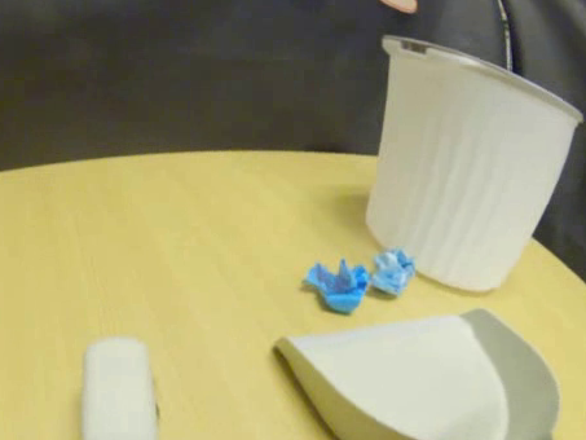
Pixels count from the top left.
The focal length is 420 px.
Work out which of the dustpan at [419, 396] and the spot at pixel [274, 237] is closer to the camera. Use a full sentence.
Of the dustpan at [419, 396] and the spot at pixel [274, 237], the shallower in depth is the dustpan at [419, 396].
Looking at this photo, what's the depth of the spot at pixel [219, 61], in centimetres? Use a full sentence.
Seen from the camera, the spot at pixel [219, 61] lies at a depth of 57.5 cm.
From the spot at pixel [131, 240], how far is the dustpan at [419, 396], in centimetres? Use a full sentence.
As the crow flies, the spot at pixel [131, 240] to the dustpan at [419, 396] is 28.5 cm.
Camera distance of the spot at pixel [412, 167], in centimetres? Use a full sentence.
The distance between the lens and the spot at pixel [412, 167] is 40.2 cm.
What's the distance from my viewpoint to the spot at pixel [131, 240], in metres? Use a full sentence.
The spot at pixel [131, 240] has a depth from the camera of 0.361 m.
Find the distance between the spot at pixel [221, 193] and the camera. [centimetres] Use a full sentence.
The distance from the camera to the spot at pixel [221, 193] is 49.3 cm.
